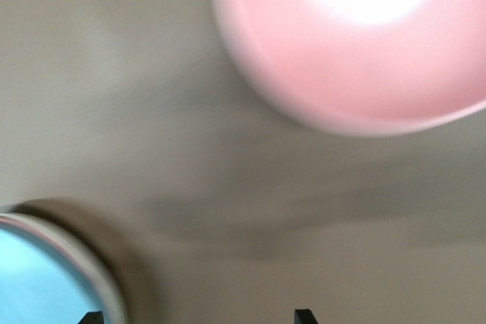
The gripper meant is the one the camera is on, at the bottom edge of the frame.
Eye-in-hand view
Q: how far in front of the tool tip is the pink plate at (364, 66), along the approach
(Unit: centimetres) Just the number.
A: 1.3
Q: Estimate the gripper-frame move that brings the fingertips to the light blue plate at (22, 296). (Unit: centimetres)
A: 19.4 to the left, 6.1 down, 16.0 forward
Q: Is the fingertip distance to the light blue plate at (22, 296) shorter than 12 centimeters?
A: No
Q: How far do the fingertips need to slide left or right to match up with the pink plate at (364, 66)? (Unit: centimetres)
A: 8.3 to the right
